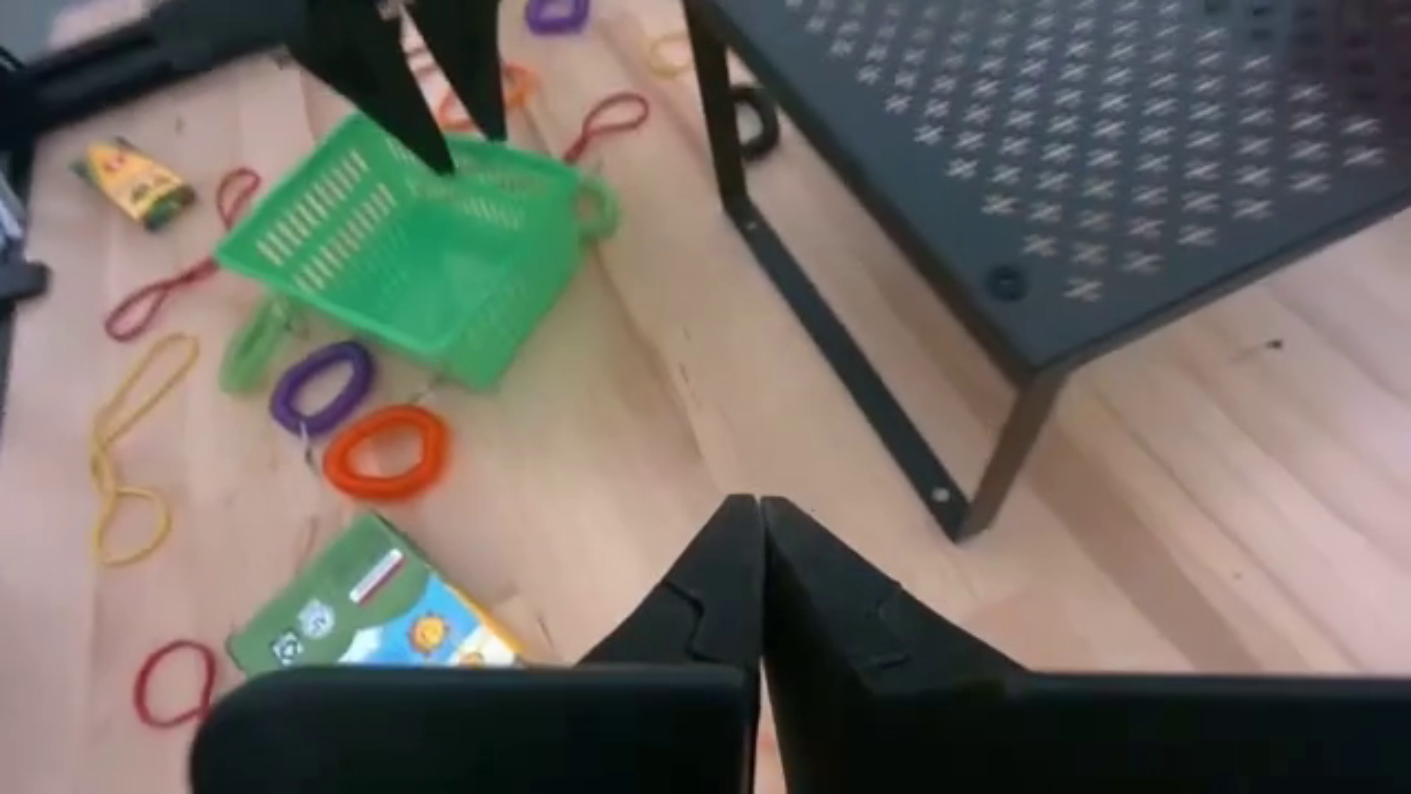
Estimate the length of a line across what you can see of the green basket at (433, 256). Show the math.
Real span ~ 15.3 cm
Edge pixels: (298, 167), (557, 295)
Span in pixels = sqrt((557 - 298)**2 + (295 - 167)**2) = 289 px
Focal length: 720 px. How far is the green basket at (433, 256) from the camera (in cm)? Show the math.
Distance from the camera = focal length * real span / span in pixels = 720 * 15.3 / 289 = 38.1 cm
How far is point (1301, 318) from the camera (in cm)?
30.1
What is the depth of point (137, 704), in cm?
29.3
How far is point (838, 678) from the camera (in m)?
0.063
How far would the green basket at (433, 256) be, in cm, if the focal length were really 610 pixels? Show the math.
Distance from the camera = focal length * real span / span in pixels = 610 * 15.3 / 289 = 32.3 cm
